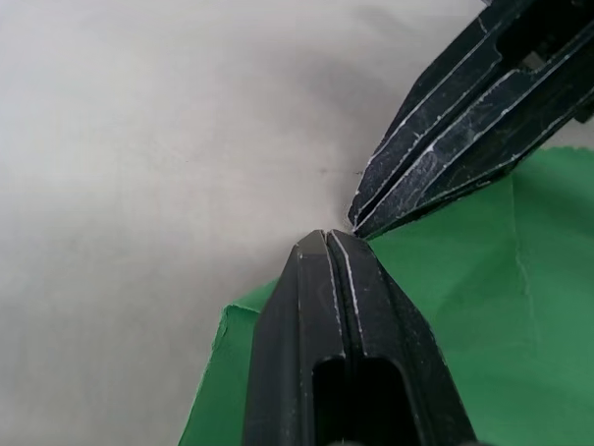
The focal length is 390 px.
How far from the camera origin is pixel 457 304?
3.70 inches

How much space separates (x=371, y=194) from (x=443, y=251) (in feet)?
0.080

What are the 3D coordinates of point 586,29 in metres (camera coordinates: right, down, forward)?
(0.061, -0.041, 0.080)

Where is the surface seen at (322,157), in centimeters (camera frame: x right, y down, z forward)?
(0.8, -2.0, 12.0)

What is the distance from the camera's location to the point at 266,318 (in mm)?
67

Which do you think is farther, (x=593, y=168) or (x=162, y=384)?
(x=593, y=168)

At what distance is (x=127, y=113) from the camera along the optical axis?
0.117 m

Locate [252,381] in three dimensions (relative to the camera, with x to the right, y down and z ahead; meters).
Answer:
(-0.007, 0.024, 0.059)

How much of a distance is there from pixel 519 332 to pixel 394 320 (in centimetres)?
4.8

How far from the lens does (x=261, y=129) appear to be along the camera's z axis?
0.397ft

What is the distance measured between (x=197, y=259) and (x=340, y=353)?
0.162ft

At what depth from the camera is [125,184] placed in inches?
4.03

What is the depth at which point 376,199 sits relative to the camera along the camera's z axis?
9.8 centimetres

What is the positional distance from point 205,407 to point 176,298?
0.025 meters

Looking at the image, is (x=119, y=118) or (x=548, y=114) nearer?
(x=548, y=114)

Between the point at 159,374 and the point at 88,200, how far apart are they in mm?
48

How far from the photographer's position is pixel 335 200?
114 mm

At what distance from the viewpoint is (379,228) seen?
9.8 cm

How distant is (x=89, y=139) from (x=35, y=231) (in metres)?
0.032

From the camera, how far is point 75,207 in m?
0.097
